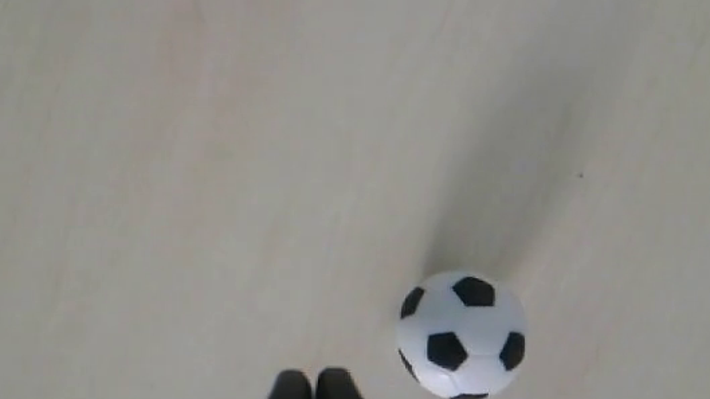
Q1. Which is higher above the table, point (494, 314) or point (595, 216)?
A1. It's point (494, 314).

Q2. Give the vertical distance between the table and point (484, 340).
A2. It's 0.036 m up.

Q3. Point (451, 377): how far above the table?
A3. It's 0.035 m up.

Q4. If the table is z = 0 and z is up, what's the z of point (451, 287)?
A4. It's 0.027 m up.

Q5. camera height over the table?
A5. It's 0.190 m up.

